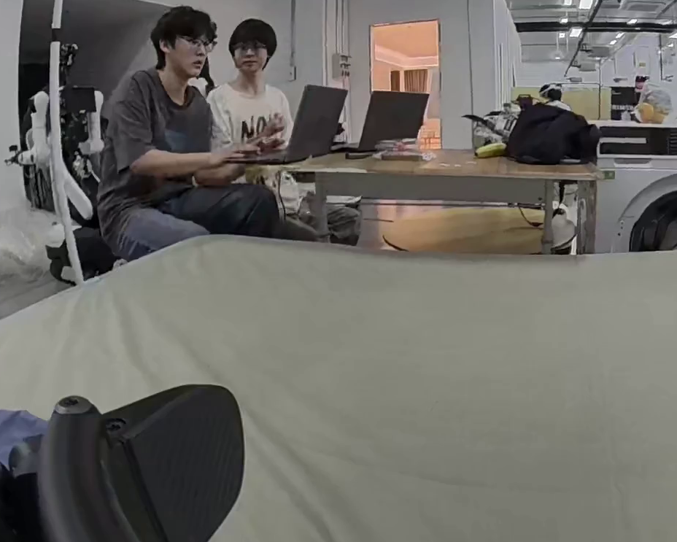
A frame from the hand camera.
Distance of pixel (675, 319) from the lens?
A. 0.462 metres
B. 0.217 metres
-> A. 0.462 metres
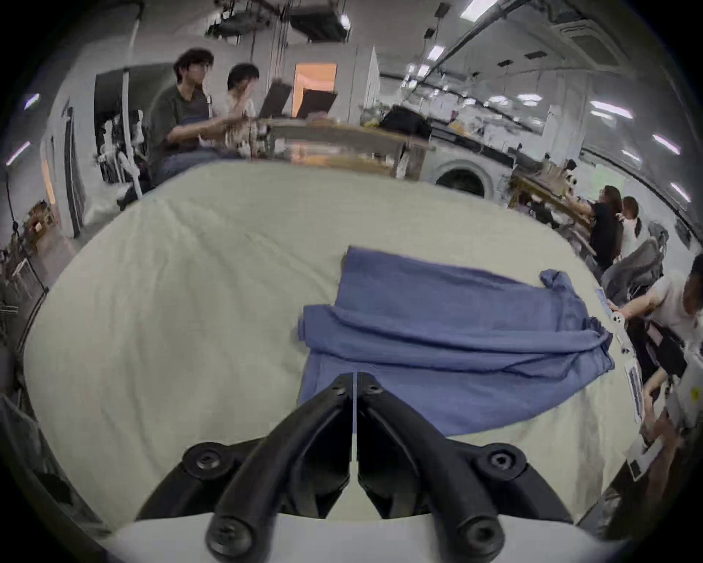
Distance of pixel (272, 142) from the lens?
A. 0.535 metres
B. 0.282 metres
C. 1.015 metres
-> C. 1.015 metres
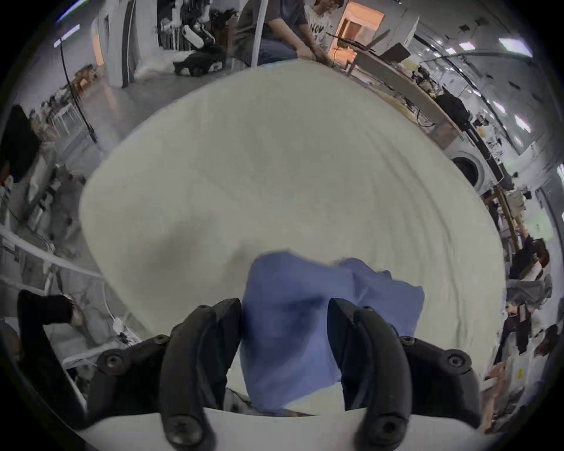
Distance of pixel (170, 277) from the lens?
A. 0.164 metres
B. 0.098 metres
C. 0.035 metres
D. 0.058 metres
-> A. 0.164 metres
